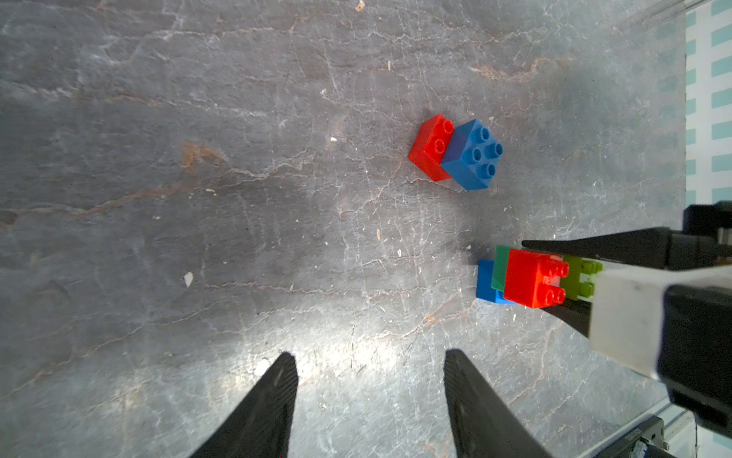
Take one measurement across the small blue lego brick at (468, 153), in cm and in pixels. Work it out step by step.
True size ≈ 3.5 cm
Endpoints: (448, 145), (497, 165)
Size in the image = sqrt((497 - 448)^2 + (165 - 145)^2) = 53 px
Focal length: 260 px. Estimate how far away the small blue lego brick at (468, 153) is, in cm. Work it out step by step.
Depth = focal length * true size / size in the image = 260 * 3.5 / 53 = 17.2 cm
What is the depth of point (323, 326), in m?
0.159
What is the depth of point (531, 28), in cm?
26.6
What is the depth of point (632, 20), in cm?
38.9
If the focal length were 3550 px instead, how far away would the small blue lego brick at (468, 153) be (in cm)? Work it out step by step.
Depth = focal length * true size / size in the image = 3550 * 3.5 / 53 = 234.4 cm
